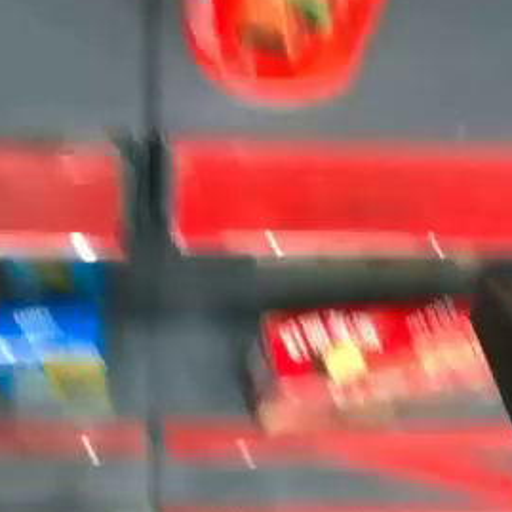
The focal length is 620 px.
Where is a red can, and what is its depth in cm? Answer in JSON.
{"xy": [282, 19], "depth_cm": 19.1}
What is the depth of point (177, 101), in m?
0.221
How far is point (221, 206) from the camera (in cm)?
22.5
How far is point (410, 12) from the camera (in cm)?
24.0
